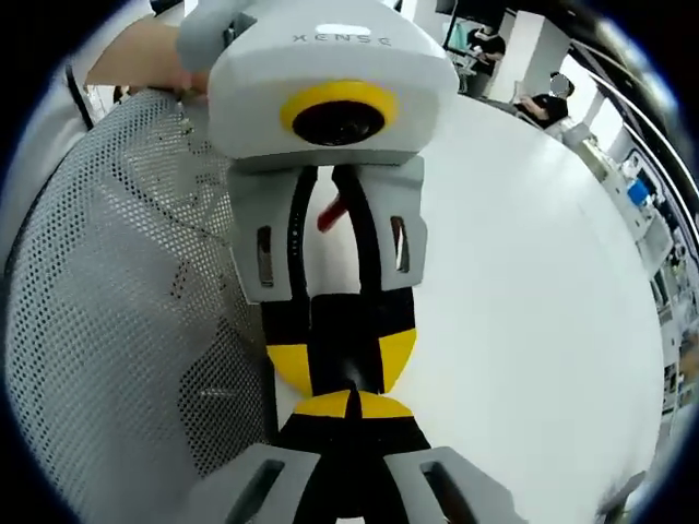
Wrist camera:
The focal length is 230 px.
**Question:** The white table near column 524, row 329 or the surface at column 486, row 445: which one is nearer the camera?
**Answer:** surface at column 486, row 445

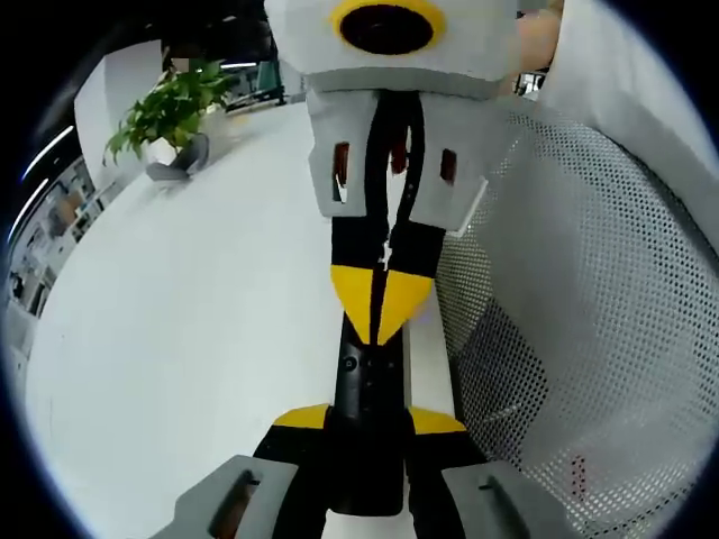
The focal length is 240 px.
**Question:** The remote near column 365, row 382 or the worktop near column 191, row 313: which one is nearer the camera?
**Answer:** remote

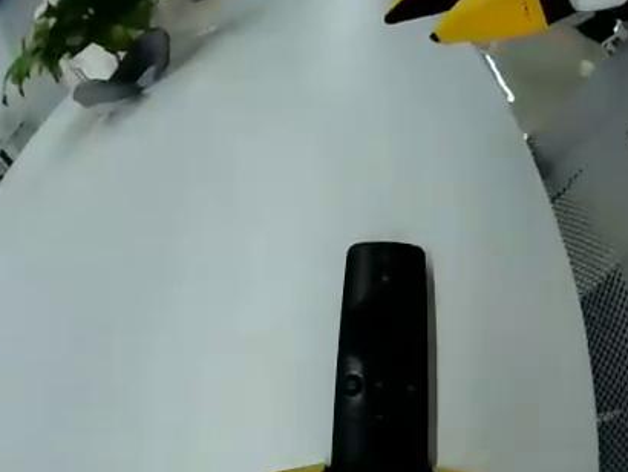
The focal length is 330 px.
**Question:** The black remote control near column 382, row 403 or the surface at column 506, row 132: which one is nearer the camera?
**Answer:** black remote control near column 382, row 403

